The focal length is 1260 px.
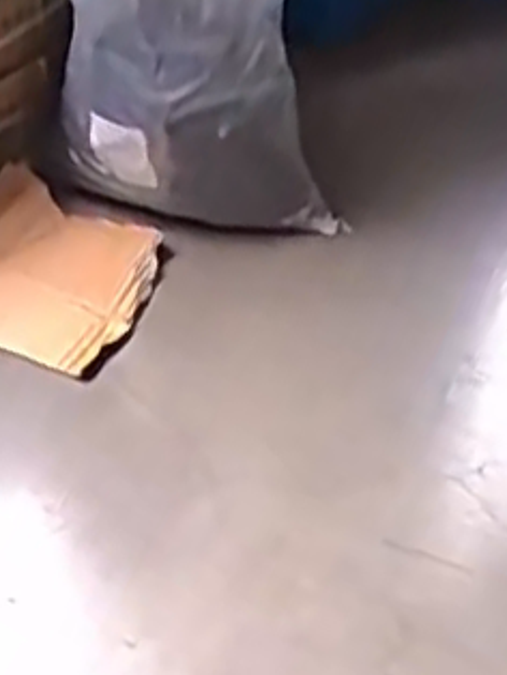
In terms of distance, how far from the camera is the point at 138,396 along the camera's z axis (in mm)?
1622

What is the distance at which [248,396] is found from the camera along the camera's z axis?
1608mm

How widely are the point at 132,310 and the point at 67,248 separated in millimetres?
167

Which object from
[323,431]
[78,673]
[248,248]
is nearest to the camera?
[78,673]

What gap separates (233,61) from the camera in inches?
69.54

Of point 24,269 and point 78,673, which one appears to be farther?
point 24,269

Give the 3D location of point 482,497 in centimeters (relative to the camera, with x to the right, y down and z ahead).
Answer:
(26.0, 18.4, 146.3)

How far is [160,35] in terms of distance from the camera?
5.387ft

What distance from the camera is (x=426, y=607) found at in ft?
4.361

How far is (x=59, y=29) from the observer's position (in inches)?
71.19

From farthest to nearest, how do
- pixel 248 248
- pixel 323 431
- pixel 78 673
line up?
pixel 248 248 > pixel 323 431 > pixel 78 673

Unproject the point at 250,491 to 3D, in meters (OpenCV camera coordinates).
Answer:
(-0.004, 0.180, 1.469)

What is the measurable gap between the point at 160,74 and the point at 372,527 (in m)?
0.649

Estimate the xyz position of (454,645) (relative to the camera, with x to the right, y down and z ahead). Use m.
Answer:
(0.203, 0.313, 1.281)

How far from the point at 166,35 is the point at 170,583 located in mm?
707

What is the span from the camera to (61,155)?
1.885 m

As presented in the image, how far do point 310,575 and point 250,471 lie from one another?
0.604ft

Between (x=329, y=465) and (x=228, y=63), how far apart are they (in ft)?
2.023

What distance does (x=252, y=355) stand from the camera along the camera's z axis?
167.0 centimetres

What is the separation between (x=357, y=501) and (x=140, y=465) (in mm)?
275

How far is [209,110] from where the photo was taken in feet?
6.008

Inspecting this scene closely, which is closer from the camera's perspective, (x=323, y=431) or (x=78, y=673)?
(x=78, y=673)

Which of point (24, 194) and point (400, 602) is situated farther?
point (24, 194)
